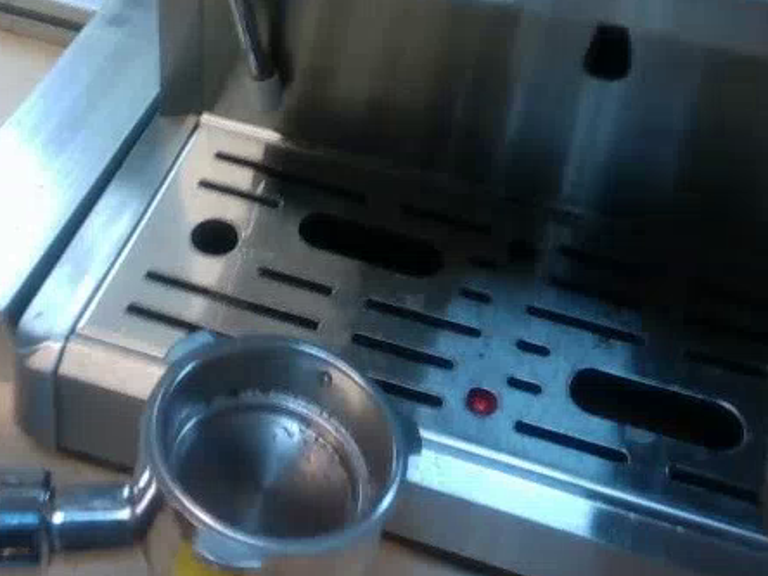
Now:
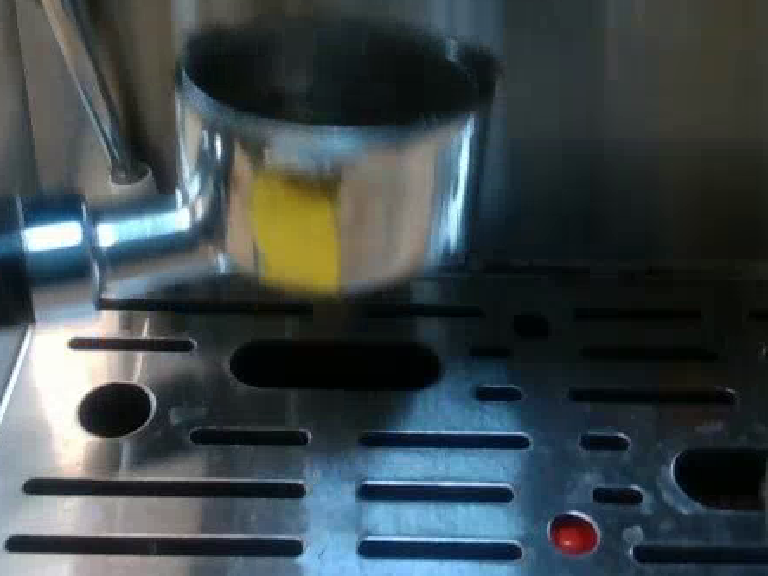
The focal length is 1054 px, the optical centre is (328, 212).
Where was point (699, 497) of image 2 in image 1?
[579, 402]
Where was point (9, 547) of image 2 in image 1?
[128, 310]
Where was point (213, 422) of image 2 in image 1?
[274, 264]
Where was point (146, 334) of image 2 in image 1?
[249, 188]
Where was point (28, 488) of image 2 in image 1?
[149, 275]
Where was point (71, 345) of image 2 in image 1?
[200, 183]
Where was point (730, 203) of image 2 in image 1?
[703, 197]
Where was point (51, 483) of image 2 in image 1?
[163, 276]
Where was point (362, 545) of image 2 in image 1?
hidden
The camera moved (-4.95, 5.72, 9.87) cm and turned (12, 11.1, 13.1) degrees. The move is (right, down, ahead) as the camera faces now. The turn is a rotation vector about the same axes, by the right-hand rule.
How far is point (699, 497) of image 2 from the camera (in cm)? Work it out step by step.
In image 1: (579, 402)
Lens distortion: small
Without the rotation = (579, 402) rotated by (-12, -11.1, -13.1) degrees = (442, 589)
Disparity in x = 442 - 699 = -257 px
Pixels from centre = 442 - 328 = 114 px
Depth = (focal length · move right - pixels from centre · move ahead) / disparity = (1054 · (-4.95) - 114 · 9.87) / (-257) = (-5217.3 - 1125.18) / (-257) = -6342.48 / (-257) = 24.7 cm
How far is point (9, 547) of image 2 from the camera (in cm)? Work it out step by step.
In image 1: (128, 310)
Lens distortion: small
Without the rotation = (128, 310) rotated by (-12, -11.1, -13.1) degrees = (-51, 625)
Disparity in y = 625 - 547 = 78 px
Pixels from centre = 625 - 212 = 413 px
Depth = (focal length · move down - pixels from centre · move ahead) / disparity = (1054 · 5.72 - 413 · 9.87) / 78 = (6028.88 - 4076.31) / 78 = 1952.57 / 78 = 25.0 cm
